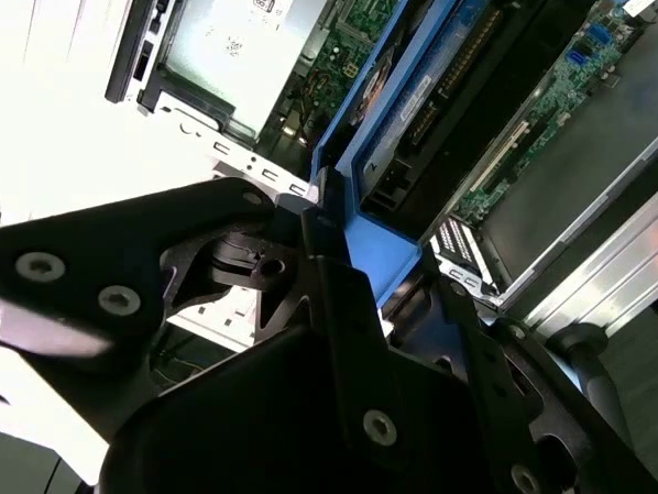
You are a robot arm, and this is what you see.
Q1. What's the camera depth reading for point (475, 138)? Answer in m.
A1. approximately 0.125 metres

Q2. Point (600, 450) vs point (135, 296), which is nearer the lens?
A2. point (135, 296)

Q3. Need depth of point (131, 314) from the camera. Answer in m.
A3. approximately 0.068 metres

